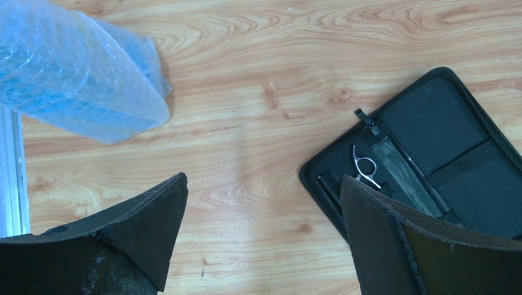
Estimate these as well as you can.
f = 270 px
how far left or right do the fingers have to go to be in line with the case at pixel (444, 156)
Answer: right: 213 mm
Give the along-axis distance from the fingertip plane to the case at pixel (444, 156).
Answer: 111 mm
